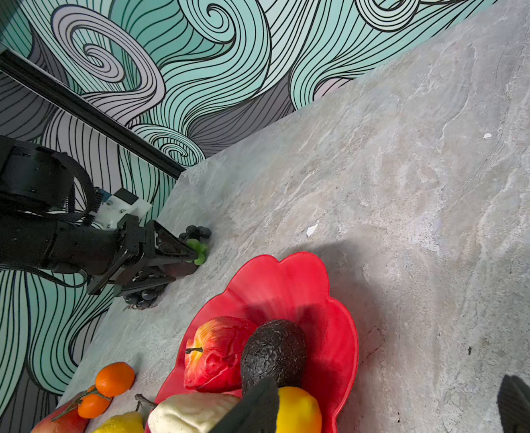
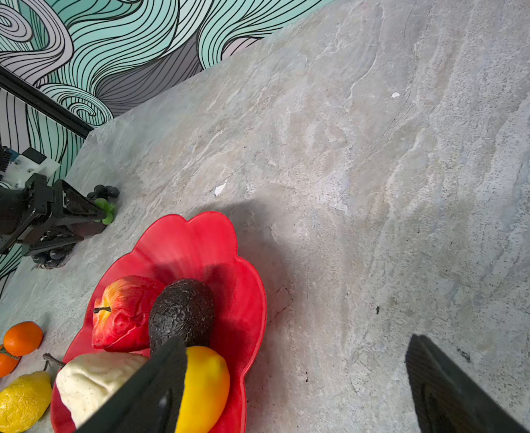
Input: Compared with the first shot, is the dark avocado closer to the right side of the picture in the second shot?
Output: No
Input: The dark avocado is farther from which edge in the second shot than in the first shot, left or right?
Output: Right
